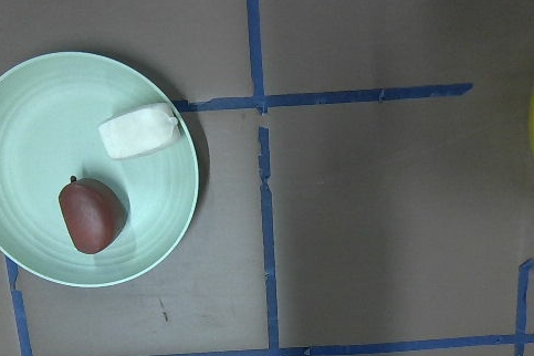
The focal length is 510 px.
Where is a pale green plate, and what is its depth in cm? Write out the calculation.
Position in the image: (32, 137)
Edges: (80, 53), (80, 285)
Size in the image = 285 - 53 = 232 px
True size ≈ 19.8 cm
Distance = focal length × true size / size in the image = 510 × 19.8 / 232 = 43.5 cm
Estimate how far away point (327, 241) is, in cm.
47.7
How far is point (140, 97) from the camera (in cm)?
43.4
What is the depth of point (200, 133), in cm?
45.3
